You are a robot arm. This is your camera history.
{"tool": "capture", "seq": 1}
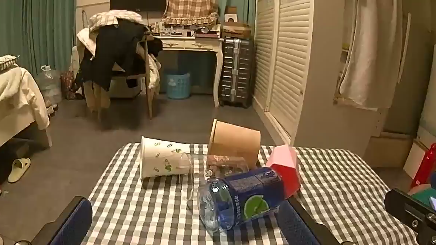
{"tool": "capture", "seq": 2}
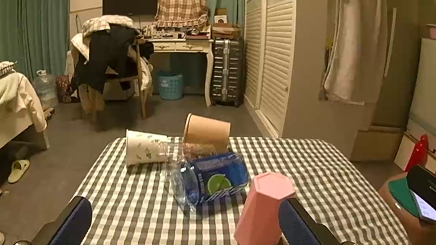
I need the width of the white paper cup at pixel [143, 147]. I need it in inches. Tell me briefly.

Roughly 2.3 inches.

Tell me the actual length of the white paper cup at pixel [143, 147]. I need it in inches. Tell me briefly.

Probably 3.3 inches.

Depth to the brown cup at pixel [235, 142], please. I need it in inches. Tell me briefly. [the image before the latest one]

Roughly 15.0 inches from the viewpoint.

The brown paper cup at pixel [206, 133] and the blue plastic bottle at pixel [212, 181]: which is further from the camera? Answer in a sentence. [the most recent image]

The brown paper cup is further.

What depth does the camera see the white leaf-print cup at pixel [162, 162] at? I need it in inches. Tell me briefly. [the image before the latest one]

About 14.3 inches.

